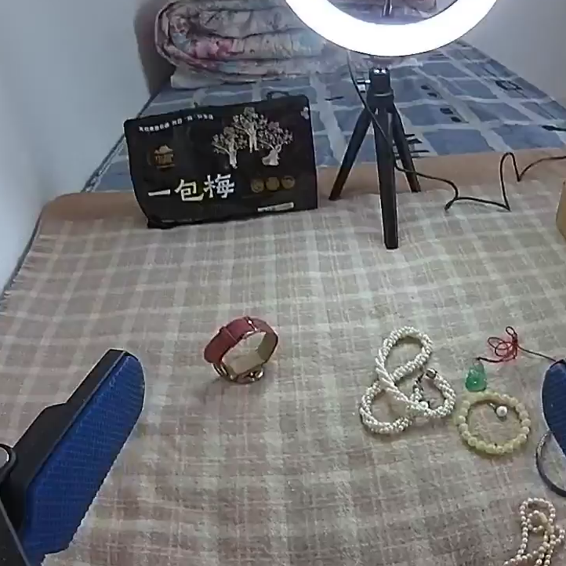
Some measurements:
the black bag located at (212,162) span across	0.15 metres
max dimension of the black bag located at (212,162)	0.24 metres
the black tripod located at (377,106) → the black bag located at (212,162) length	0.22 metres
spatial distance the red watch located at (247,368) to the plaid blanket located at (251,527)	0.15 metres
